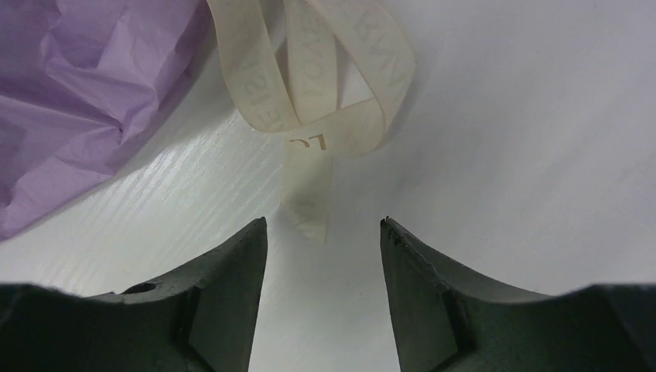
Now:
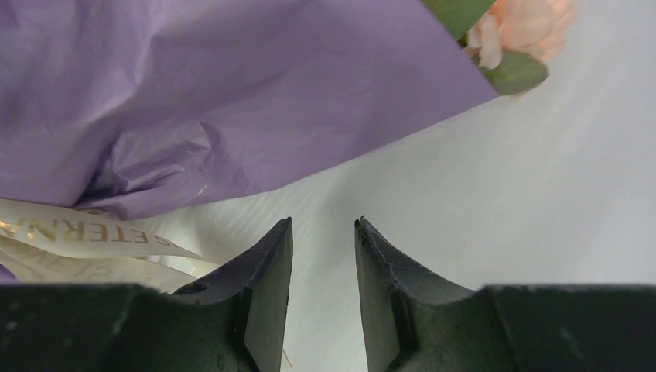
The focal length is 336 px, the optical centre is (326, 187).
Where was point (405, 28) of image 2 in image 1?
out of view
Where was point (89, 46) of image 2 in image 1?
out of view
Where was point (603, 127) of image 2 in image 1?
out of view
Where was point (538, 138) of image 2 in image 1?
out of view
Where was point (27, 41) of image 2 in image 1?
out of view
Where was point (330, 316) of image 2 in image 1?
[486, 144]
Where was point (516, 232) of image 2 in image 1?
out of view
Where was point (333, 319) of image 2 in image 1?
[489, 149]
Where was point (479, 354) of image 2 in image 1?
on the gripper
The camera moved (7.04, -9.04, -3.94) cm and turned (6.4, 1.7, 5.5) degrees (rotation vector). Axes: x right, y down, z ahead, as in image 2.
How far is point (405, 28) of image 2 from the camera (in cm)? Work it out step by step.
Match in image 1: out of view, so can't triangulate
Depth by eye ≈ 10.9 cm
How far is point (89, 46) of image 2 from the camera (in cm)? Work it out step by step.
Match in image 1: out of view, so can't triangulate
Depth by eye ≈ 9.3 cm
